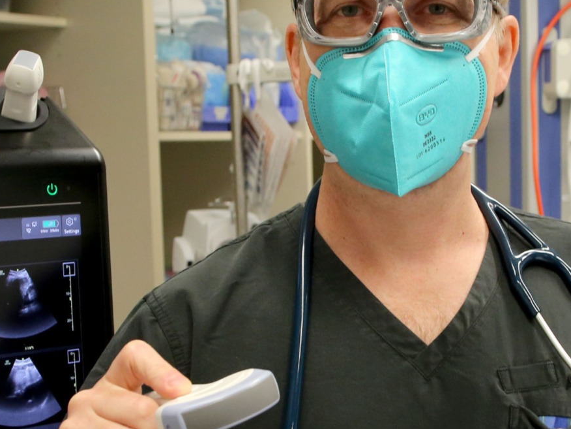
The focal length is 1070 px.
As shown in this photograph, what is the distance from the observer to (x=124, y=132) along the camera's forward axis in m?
2.81

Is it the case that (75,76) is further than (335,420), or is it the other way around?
(75,76)

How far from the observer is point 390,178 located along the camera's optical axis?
1.09 meters

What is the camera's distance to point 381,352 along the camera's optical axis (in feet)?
3.58

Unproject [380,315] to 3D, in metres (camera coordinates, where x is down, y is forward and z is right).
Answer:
(0.11, 1.11, 0.10)

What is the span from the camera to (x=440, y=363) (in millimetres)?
1091

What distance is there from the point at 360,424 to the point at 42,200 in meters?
0.41

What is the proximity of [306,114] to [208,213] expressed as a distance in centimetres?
171

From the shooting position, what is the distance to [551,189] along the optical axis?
2407 mm

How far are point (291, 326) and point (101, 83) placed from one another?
187 cm

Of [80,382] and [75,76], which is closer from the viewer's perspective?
[80,382]

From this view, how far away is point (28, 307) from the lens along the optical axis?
3.73ft

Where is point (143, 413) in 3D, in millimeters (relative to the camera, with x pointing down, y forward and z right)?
(151, 807, -107)

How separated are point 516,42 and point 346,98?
0.85ft

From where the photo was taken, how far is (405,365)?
1.09 m

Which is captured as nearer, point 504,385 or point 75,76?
point 504,385

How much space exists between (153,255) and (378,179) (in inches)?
69.2

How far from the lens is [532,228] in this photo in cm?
124

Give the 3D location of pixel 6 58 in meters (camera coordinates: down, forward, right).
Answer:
(-0.44, 3.14, -0.79)

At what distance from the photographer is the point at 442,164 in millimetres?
1121

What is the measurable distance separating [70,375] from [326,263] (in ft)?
0.99
